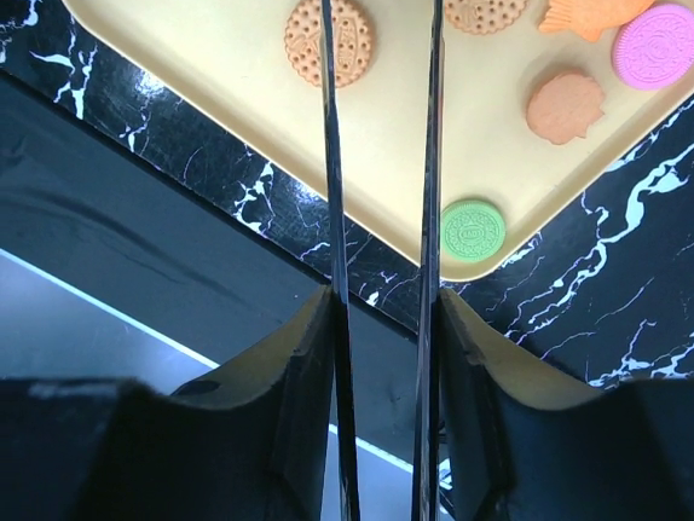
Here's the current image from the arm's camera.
What lateral direction should the gripper take to approach the tray at column 195, row 10? Answer in JSON.
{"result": "left"}
So if the arm pushes the gripper 9 centimetres forward, do the fingertips end up past the tray at column 195, row 10 or not? Answer in JSON.
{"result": false}
